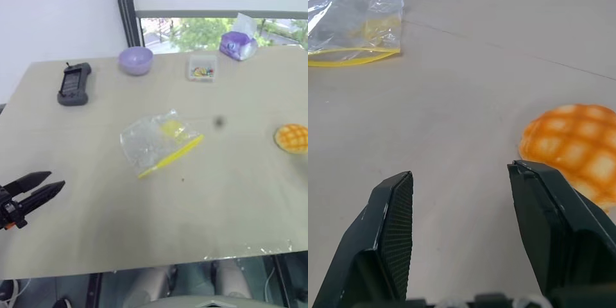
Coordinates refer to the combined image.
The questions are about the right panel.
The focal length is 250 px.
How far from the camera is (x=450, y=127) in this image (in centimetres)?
20.9

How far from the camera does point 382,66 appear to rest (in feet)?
0.894

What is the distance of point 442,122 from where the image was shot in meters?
0.214

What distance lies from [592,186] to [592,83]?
12.1 centimetres

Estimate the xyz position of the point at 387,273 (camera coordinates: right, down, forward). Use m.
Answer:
(-0.019, 0.030, 0.063)

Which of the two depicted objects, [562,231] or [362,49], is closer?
[562,231]

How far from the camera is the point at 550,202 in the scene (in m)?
0.069

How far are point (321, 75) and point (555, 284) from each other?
29.5 centimetres

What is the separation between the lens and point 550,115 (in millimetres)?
187

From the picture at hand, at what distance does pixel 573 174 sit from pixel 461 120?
0.314 feet

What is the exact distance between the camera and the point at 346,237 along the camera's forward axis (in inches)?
2.43

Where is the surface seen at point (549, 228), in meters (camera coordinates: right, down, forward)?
(0.022, 0.019, 0.065)

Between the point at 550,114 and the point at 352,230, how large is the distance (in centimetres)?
16.1

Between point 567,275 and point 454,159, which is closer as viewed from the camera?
point 567,275

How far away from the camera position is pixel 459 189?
0.173 meters

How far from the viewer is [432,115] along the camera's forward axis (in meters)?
0.220

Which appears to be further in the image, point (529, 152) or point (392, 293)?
point (529, 152)
